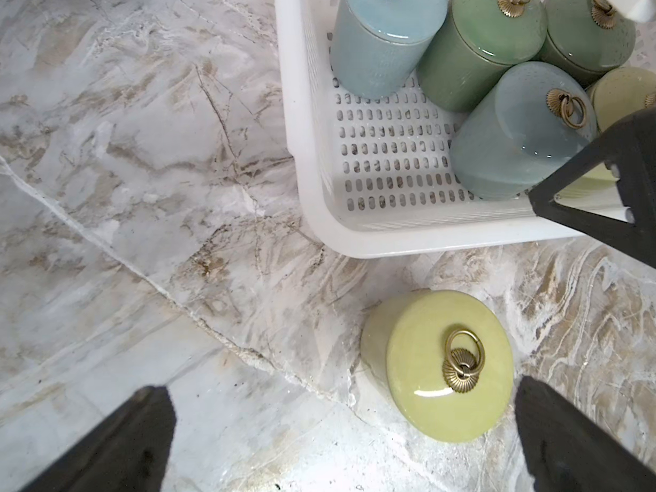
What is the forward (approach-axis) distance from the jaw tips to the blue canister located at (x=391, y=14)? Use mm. 213 mm
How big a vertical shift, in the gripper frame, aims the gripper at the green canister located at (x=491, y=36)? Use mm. 67 mm up
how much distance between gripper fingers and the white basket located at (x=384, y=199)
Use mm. 228 mm
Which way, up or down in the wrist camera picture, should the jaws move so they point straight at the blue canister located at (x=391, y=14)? up
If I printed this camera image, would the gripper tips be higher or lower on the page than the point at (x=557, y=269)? lower
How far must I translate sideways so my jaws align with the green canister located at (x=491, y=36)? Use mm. 108 mm right
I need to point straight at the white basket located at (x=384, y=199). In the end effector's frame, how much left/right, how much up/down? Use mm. 34 mm right, 57 mm down
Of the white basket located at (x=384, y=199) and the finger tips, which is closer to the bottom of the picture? the finger tips
